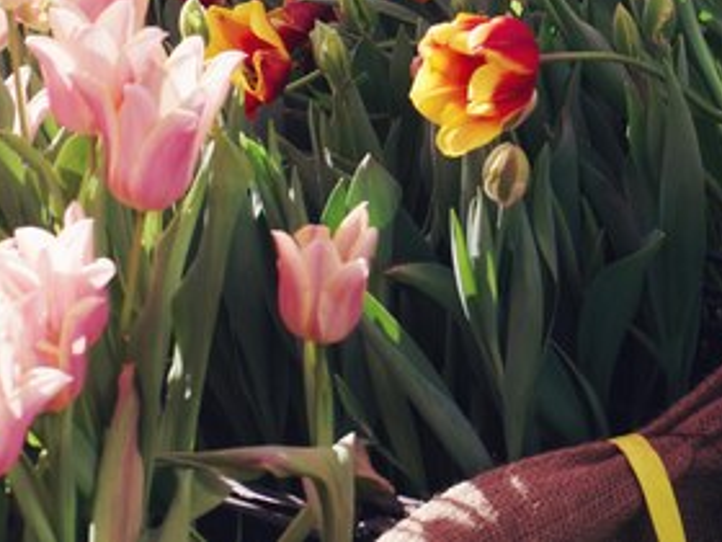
A grasp on the orange tulip at [475, 78] requires a jaw opening of about 0.06 metres.
The longest visible dimension of the bright pink tulip at [163, 125] is 0.07 metres.
The distance separating the tulip leaf at [424, 388] and the orange tulip at [475, 78] is roughly 0.14 metres.
As for the tulip leaf at [424, 388] and the bright pink tulip at [163, 125], the farther away is the tulip leaf.
The z-distance from the camera to the orange tulip at [475, 78] is 1.43 metres.
